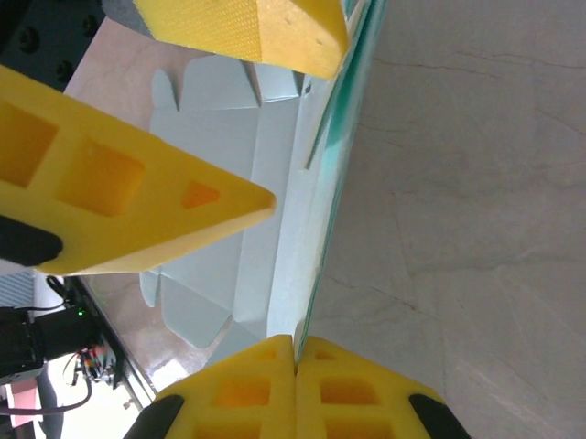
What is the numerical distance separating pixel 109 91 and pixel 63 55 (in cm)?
32.8

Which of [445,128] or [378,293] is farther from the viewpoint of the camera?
[378,293]

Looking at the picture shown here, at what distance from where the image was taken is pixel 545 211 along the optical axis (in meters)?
0.138

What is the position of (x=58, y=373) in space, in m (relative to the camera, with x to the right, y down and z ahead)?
(-0.429, 0.285, 0.663)

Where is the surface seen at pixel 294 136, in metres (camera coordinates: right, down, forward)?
(0.003, -0.050, 0.215)

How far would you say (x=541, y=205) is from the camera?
138 mm

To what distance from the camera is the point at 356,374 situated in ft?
0.233

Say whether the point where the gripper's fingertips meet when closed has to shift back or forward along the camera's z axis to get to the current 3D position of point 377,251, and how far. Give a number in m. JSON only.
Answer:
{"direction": "forward", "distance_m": 0.097}

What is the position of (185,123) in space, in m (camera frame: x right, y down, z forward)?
(-0.085, -0.081, 0.296)

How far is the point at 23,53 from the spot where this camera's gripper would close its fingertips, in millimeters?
106

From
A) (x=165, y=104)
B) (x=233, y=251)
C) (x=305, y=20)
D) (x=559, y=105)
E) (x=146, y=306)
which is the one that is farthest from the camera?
(x=146, y=306)

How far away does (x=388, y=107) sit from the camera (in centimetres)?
17.6

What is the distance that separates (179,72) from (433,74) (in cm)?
21.4

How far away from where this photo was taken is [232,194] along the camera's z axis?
0.064 meters

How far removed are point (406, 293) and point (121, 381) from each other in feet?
1.443

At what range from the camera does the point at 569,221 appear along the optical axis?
13.3cm

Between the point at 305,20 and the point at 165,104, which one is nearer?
the point at 305,20

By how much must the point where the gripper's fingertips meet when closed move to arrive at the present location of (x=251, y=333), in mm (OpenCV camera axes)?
(-28, 45, 162)

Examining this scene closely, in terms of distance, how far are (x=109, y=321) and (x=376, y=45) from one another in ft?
1.536

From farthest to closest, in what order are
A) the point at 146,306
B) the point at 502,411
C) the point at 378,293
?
the point at 146,306, the point at 378,293, the point at 502,411

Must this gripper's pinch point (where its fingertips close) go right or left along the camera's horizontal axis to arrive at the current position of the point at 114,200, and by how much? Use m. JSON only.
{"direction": "left", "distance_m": 0.030}

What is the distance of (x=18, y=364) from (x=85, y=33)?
1.540 ft

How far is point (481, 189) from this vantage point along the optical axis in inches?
6.00

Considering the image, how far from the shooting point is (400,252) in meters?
0.181

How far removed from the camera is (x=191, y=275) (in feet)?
1.020

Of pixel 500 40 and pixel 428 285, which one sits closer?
pixel 500 40
